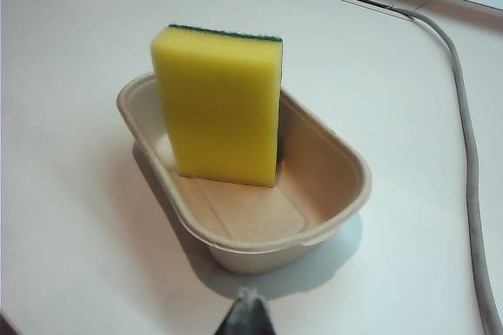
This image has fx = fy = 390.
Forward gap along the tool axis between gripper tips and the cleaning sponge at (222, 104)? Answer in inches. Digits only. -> 5.8
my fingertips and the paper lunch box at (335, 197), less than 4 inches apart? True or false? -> false
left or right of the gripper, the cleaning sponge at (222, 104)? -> left
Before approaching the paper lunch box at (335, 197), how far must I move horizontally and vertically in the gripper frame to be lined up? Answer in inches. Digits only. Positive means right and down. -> (1.6, 3.0)
